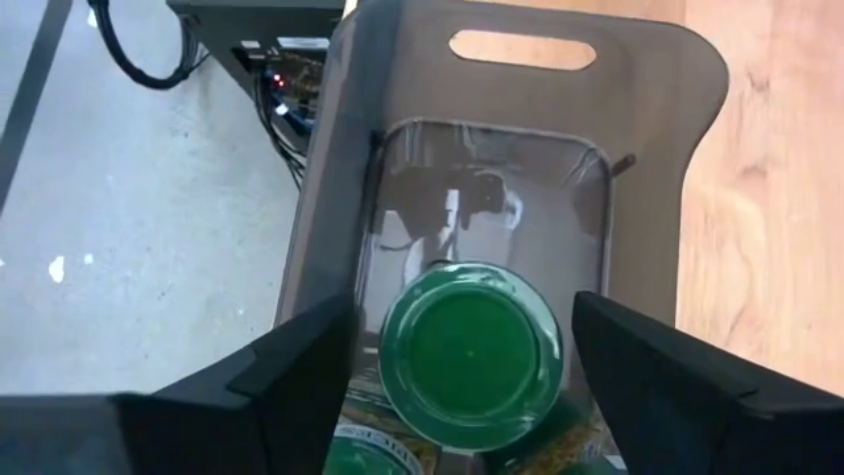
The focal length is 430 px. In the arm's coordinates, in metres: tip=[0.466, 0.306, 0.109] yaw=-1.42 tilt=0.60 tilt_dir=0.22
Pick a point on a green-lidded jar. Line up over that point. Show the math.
Green-lidded jar: pixel (470, 351)
Where the gripper would land: (465, 316)
Gap right in the picture ≈ 0.001 m
Gap up in the picture ≈ -0.008 m
Picture right, in the arm's axes = (cos(yaw), sin(yaw)) = (cos(-1.42), sin(-1.42)) = (0.150, -0.989)
Picture up, in the arm's axes = (-sin(yaw), cos(yaw)) = (0.989, 0.150)
Move = gap right · picture right + gap up · picture up = 0.001 · (0.150, -0.989) + (-0.008) · (0.989, 0.150) = (-0.008, -0.002) m
New position = tip + move = (0.466, 0.306) + (-0.008, -0.002) = (0.458, 0.304) m
Length of the move = √((-0.008)² + (-0.002)²) = 0.008 m
Lined up before the move (within 0.02 m)? 0.008 < 0.02, so yes
